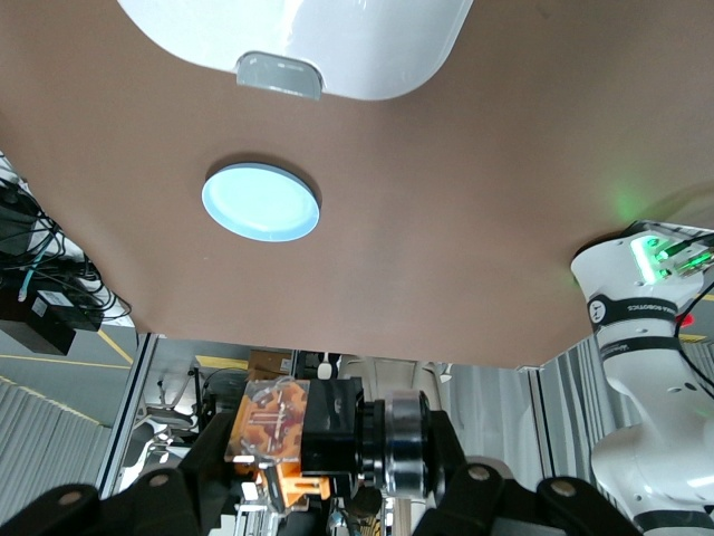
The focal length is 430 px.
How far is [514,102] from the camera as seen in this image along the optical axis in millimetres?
517

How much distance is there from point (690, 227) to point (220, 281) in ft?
2.954

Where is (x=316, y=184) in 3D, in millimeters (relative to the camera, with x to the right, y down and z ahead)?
(-67, -131, 667)

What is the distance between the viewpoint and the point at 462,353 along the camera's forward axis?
1.267 metres

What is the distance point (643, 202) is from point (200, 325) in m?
1.062

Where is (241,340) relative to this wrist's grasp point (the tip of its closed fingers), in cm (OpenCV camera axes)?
(-33.8, 14.8, 111.1)

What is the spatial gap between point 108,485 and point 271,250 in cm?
86.7

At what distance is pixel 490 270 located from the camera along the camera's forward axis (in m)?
0.858

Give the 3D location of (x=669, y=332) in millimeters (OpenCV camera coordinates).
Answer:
(484, 97, 667)

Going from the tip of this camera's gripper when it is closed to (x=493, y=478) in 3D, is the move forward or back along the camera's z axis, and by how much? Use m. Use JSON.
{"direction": "back", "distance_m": 0.056}

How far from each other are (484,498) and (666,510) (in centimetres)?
66.3

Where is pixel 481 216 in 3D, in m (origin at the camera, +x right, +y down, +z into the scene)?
(0.201, -0.088, 0.711)

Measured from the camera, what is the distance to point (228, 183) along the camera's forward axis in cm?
67.1

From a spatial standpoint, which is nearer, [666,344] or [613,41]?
[613,41]

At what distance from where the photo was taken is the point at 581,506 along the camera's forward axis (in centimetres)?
9.5

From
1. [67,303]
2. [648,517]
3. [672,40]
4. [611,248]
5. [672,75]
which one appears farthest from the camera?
[67,303]

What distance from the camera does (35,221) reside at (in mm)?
805

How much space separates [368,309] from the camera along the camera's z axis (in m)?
1.043

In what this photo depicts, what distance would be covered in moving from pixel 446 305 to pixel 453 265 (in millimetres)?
180

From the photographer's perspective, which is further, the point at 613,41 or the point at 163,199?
the point at 163,199

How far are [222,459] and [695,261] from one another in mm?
810

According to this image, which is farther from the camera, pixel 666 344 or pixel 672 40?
pixel 666 344

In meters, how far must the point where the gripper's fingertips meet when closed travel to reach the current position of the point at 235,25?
0.282

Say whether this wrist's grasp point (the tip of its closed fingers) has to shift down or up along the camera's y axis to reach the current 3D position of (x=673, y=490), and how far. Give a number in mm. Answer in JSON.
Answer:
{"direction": "down", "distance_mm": 230}

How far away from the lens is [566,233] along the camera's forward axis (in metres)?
0.741

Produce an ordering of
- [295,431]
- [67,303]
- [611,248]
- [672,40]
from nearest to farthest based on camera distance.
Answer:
[295,431]
[672,40]
[611,248]
[67,303]

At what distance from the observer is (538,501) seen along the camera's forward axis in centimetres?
10.3
